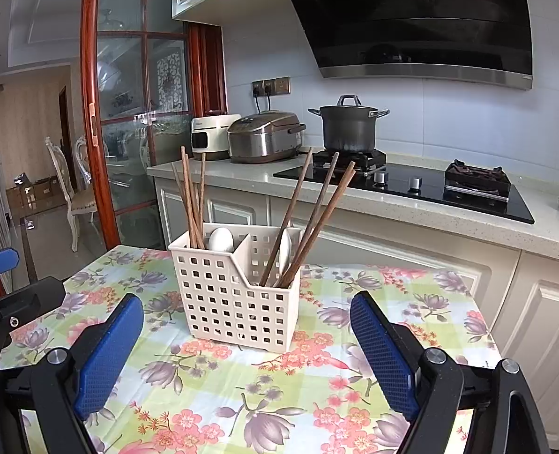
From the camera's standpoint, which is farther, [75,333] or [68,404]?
[75,333]

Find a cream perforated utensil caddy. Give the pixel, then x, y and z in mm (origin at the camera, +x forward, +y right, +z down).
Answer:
(234,301), at (333, -53, 88)

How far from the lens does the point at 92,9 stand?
909mm

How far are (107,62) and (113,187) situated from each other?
2.276 ft

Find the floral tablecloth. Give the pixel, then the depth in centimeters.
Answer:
[246, 418], 26.0 centimeters

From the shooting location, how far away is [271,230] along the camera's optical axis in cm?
37.4

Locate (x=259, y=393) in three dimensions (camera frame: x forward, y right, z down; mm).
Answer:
(293, -18, 192)

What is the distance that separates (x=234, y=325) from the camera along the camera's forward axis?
0.35 metres

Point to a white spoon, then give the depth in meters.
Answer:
[221,240], 0.374 meters

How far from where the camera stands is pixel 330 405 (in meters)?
0.28

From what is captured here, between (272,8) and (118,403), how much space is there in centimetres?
166.7

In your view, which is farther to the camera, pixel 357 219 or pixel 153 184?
pixel 153 184

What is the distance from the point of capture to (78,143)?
2.72 meters

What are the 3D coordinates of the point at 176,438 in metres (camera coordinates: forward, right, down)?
(0.226, -0.098, 0.221)

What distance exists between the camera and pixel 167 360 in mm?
332

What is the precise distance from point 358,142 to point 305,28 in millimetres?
551

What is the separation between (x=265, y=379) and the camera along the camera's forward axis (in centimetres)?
31.4

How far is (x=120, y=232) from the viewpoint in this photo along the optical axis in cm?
144.3

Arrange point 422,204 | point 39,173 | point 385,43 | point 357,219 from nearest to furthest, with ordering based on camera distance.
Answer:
point 422,204, point 357,219, point 385,43, point 39,173

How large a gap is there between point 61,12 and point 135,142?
3149 mm
